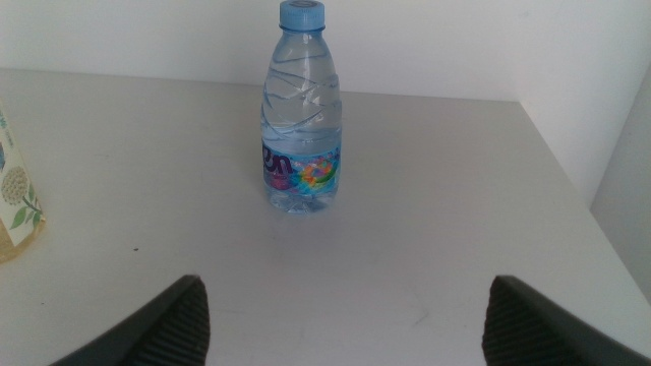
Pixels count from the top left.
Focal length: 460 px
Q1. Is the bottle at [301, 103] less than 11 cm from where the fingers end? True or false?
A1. False.

